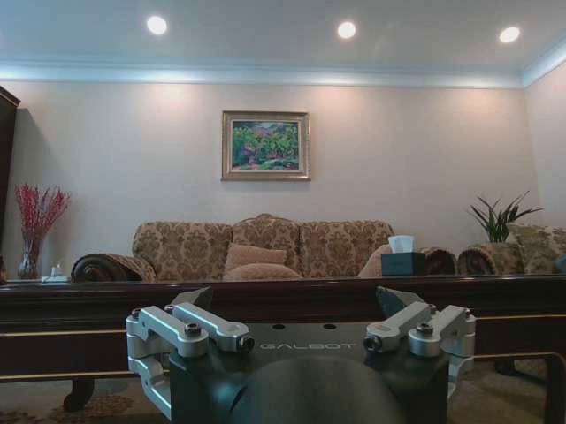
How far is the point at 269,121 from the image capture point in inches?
127.20

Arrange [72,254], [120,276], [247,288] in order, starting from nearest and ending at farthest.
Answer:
[247,288], [120,276], [72,254]

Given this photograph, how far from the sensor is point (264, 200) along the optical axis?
3103mm

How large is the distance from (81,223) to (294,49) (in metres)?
2.425

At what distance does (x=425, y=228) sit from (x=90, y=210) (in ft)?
9.707

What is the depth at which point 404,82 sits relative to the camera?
3431 mm

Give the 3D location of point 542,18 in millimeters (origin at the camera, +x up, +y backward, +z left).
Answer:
(1618, -2831, -2137)

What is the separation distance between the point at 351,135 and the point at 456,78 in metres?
1.284

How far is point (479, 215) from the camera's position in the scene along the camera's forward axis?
2982 millimetres

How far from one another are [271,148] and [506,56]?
7.982 ft

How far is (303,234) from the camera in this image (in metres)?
2.788

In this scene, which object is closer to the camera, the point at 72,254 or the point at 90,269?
the point at 90,269

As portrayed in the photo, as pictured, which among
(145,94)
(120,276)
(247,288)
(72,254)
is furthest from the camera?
(145,94)

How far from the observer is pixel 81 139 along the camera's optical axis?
307.5cm

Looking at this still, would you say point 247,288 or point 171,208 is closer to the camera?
point 247,288

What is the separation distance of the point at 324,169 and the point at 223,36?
144.4 cm

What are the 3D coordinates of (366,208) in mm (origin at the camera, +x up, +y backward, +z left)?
(67, -3151, -777)

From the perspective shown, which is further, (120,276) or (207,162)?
(207,162)

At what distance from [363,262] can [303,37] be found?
1988mm

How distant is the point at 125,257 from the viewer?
220.5 centimetres

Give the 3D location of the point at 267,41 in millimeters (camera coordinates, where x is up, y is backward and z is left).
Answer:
(1530, -3025, 116)

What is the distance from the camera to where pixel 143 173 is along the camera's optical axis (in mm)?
3061

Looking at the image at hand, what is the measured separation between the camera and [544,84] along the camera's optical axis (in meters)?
3.281
